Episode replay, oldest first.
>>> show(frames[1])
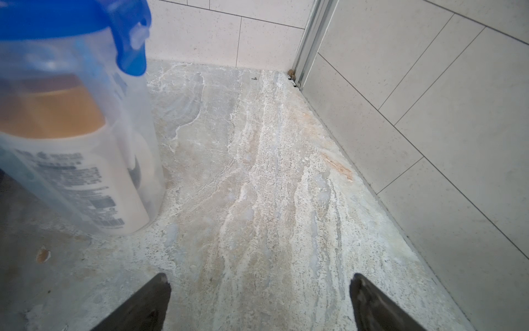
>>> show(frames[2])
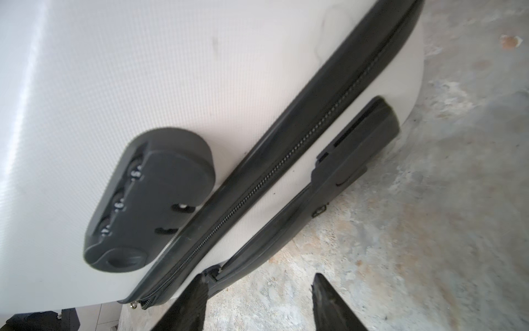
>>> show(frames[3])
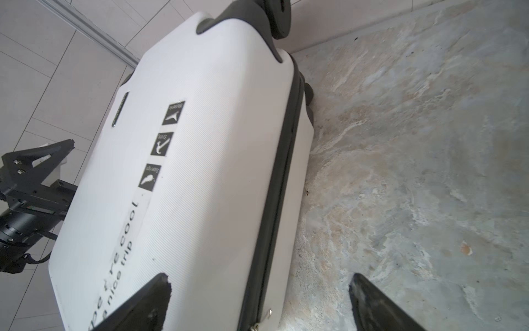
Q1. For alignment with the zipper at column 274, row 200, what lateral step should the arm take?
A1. Right 21 mm

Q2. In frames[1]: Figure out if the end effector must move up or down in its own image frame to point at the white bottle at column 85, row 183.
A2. Up

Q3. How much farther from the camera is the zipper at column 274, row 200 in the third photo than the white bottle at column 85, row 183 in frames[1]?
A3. 79 mm

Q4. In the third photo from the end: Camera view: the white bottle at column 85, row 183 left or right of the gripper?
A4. Left

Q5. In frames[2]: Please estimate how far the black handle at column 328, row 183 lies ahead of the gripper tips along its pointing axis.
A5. 34 mm

